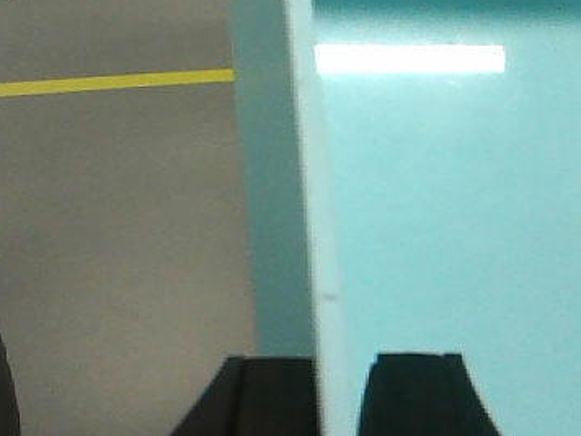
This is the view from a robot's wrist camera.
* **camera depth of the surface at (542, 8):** 8.8 in.
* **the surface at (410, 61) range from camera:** 8.4 in.
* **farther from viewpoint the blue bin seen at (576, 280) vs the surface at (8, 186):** The surface at (8, 186).
